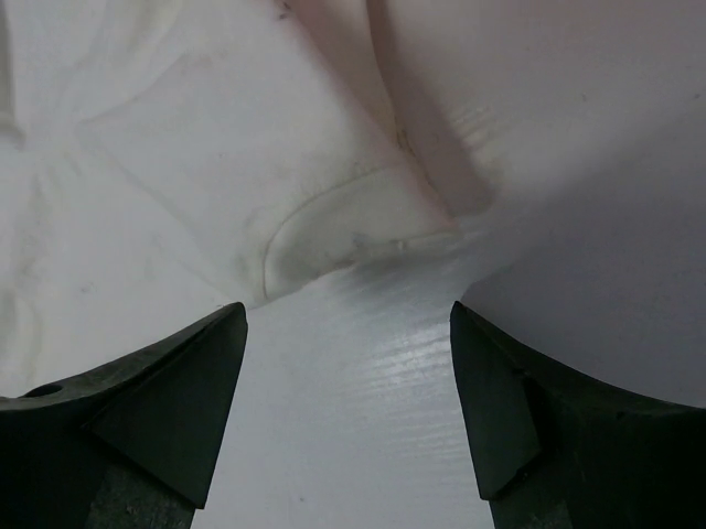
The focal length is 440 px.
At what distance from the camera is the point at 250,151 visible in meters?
0.165

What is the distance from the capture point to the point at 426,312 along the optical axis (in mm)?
157

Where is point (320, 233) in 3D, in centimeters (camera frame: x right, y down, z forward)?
(-1.5, -1.0, 15.5)

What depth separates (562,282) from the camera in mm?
131

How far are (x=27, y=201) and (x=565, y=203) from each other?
1.057ft

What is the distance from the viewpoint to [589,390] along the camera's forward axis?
7.7 cm

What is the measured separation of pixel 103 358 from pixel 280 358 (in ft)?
0.526

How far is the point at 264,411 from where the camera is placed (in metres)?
0.217

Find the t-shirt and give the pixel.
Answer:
[167,166]

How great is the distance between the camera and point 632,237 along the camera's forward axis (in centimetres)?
11.8

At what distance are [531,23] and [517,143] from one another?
0.105 feet

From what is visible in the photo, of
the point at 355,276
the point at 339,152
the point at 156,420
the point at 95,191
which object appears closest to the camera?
the point at 156,420

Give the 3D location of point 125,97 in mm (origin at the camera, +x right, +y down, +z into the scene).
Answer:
(-114, -80, 207)

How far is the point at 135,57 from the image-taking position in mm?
197

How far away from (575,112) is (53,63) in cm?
25.7

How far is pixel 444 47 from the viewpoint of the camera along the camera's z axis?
130 mm

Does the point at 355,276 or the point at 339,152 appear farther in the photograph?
the point at 355,276

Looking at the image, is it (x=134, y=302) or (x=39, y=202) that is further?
(x=39, y=202)
